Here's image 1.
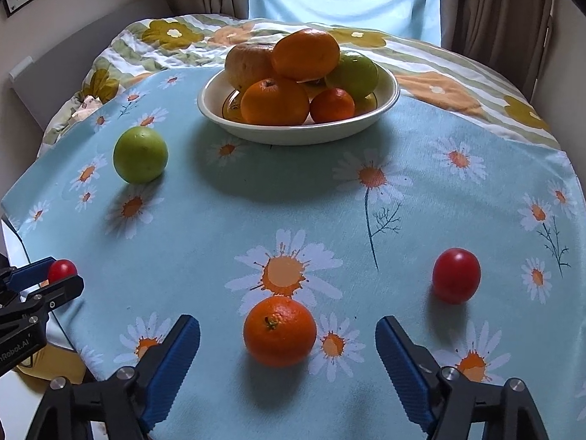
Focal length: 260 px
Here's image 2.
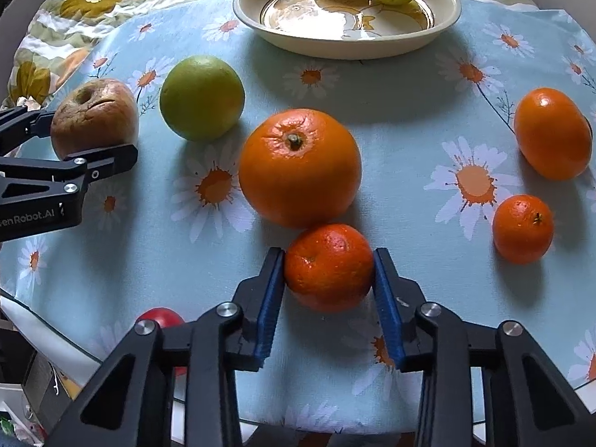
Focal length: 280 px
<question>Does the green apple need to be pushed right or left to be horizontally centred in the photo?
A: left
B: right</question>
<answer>B</answer>
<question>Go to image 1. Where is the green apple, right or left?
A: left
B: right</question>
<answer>A</answer>
